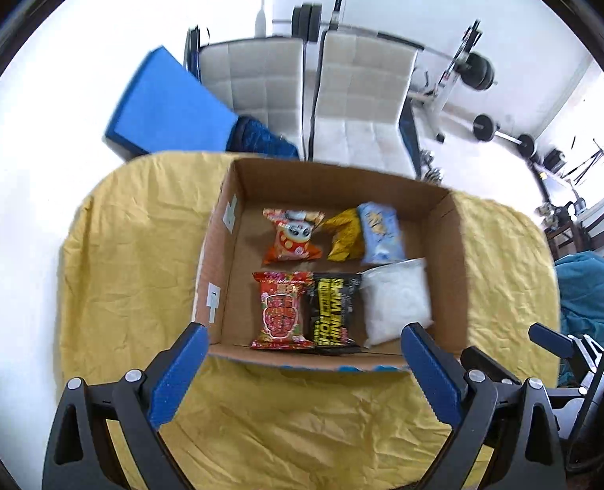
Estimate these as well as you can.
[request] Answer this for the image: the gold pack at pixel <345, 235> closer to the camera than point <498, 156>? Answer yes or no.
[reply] yes
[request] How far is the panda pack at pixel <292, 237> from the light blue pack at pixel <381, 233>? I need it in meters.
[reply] Roughly 0.132m.
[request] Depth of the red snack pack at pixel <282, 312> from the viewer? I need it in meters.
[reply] Looks like 0.316m.
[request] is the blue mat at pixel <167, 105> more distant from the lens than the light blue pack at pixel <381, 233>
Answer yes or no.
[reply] yes
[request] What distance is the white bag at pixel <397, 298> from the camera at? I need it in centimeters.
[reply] Somewhere near 30.5cm.
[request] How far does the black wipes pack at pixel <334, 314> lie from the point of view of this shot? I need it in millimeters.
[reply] Roughly 320mm from the viewpoint.
